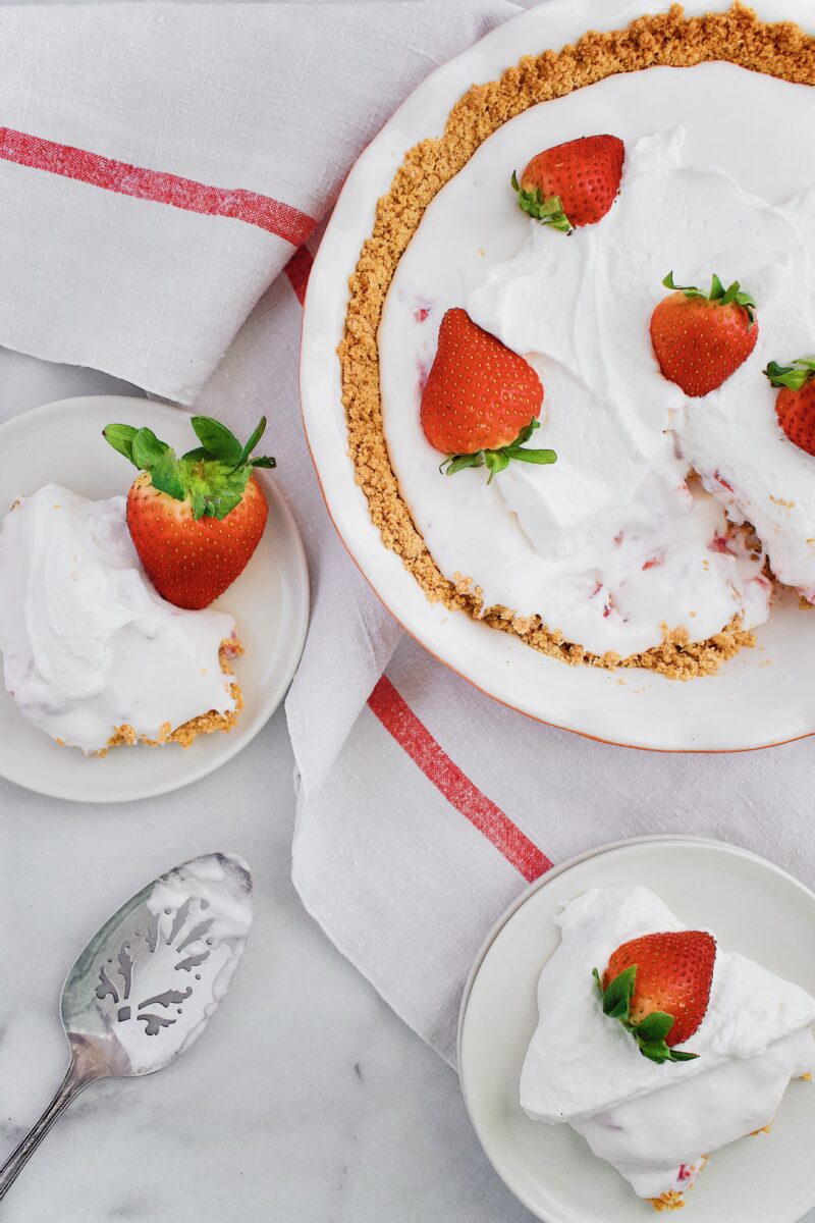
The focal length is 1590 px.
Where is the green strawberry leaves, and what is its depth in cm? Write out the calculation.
Position in the image: (197, 466)
Opposite edges: (105, 439), (274, 466)
Span in the image = √((274 − 105)² + (466 − 439)²) = 171 px
Actual span ≈ 5.7 cm
Depth = focal length × actual span / span in the image = 1590 × 5.7 / 171 = 53.0 cm
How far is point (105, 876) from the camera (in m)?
0.582
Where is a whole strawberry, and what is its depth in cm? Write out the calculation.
Position in the image: (195, 509)
Opposite edges: (192, 418), (204, 606)
Span in the image = √((204 − 192)² + (606 − 418)²) = 188 px
Actual span ≈ 6.3 cm
Depth = focal length × actual span / span in the image = 1590 × 6.3 / 188 = 53.3 cm
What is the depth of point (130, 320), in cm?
56.2
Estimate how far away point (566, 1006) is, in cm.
54.0
